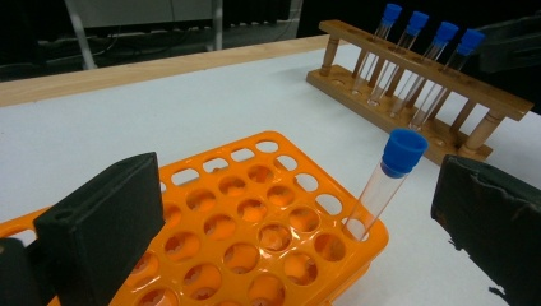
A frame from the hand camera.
Please determine how far apart the varnished wooden rack at (331, 78) and the blue-capped test tube at (472, 38) are. [centimetres] -> 17.2 cm.
Planning a pinch grasp on the blue cap at (406, 145): how wide is it (centimetres)? -> 1.5 cm.
Please estimate the real-world length of the blue cap at (406, 145), taking its longest visible dimension. [centimetres] -> 2.3 cm.
What's the distance to the blue cap at (406, 145) from the camera position (centimetres)? -> 11.9 cm.
